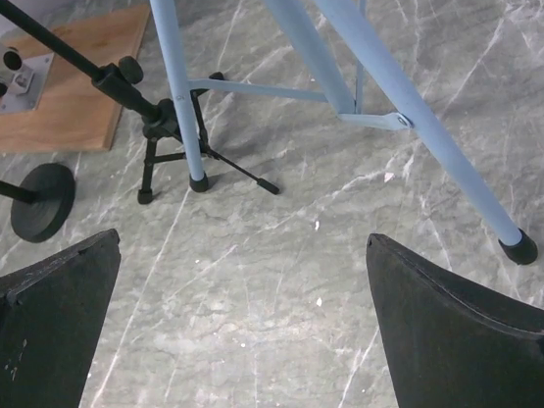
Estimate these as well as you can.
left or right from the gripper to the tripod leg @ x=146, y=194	left
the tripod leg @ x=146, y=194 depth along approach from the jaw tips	21.6 cm
